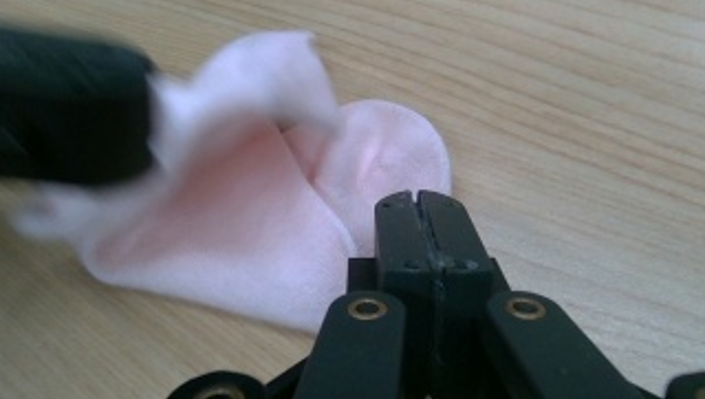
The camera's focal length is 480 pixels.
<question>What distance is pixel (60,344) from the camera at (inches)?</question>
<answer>5.2</answer>
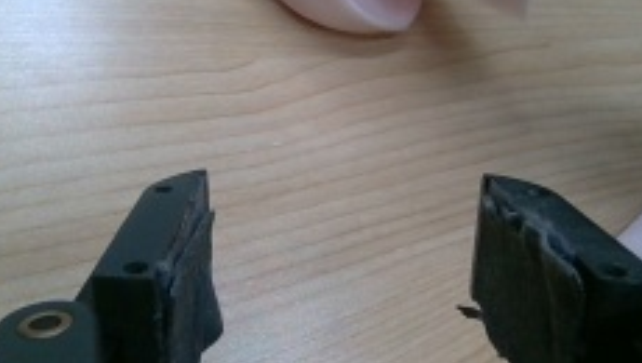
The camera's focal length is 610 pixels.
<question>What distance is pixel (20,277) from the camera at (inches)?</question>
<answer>4.5</answer>
